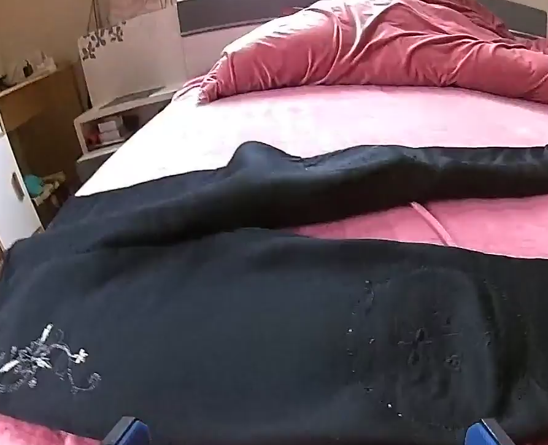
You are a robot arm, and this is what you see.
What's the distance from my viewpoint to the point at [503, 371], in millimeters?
~213 mm
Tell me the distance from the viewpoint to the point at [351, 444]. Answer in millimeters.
~197 mm
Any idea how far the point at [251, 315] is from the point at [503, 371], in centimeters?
~19.6 cm
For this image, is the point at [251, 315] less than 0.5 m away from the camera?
yes
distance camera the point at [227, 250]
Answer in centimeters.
~36.3 cm
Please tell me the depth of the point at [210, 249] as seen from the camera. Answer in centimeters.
~36.9 cm
